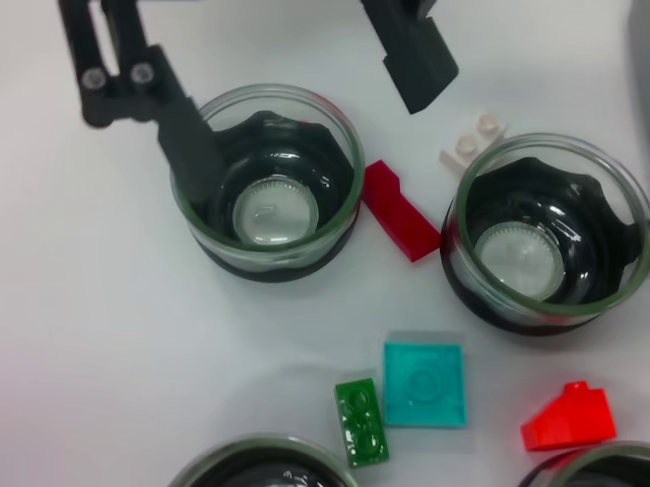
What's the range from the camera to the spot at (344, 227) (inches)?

about 9.9 inches

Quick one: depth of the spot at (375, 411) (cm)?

about 25.4 centimetres

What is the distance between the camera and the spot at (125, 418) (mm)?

about 258 millimetres

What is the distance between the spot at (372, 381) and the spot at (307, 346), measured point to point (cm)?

about 3.3 centimetres

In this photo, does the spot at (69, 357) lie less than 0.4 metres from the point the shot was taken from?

yes

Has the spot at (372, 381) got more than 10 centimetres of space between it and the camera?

yes

